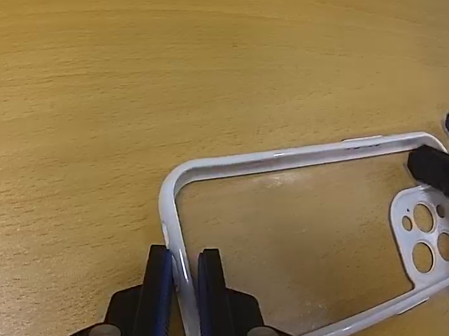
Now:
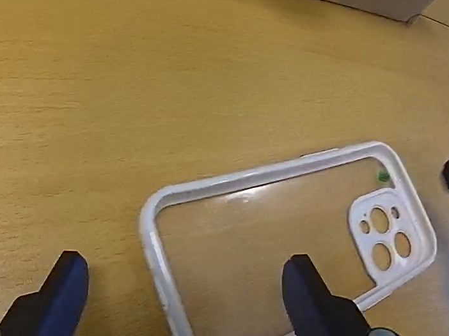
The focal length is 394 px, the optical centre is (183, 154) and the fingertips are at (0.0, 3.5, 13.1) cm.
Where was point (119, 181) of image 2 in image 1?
[135, 153]
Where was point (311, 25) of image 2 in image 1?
out of view
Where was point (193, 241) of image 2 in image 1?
[216, 222]
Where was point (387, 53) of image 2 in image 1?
[409, 8]
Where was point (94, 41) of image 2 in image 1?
[101, 9]
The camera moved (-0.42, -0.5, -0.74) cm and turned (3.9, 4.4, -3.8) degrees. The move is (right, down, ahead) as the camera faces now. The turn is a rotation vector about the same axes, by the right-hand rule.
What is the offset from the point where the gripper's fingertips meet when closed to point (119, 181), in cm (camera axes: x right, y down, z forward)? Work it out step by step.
Same point in image 1: (135, 153)
Lens distortion: small
With the camera's turn undone = (135, 153) rotated by (-3.9, -4.4, 3.8) degrees = (103, 176)
Shift in x = 103 - 119 = -16 px
Pixels from centre = 103 - 183 = -80 px
Depth = (focal length · move right - pixels from centre · move ahead) / shift = (394 · (-0.42) - (-80) · (-0.74)) / (-16) = (-165.48 - 59.2) / (-16) = -224.68 / (-16) = 14.0 cm
Right of the camera = (x - centre x) · depth / focal length = (119 - 183) · 14.0 / 394 = -2.3 cm
Down from the camera = (y - centre y) · depth / focal length = (181 - 154) · 14.0 / 394 = 1.0 cm
From the fingertips = (right, down, depth) - fingertips = (-2.3, 1.0, 14.0) - (0.0, 3.5, 13.1) = (-2.3, -2.5, 0.9) cm
Would closing now pinch that exact spot? no
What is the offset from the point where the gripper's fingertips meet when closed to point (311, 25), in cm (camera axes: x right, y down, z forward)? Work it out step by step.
Same point in image 1: out of view, so can't triangulate
Depth by eye ≈ 24.6 cm
Right of the camera ≈ 8.6 cm
Down from the camera ≈ -8.7 cm
From the fingertips = (right, down, depth) - fingertips = (8.6, -8.7, 24.6) - (0.0, 3.5, 13.1) = (8.6, -12.2, 11.5) cm
Would closing now pinch that exact spot? no
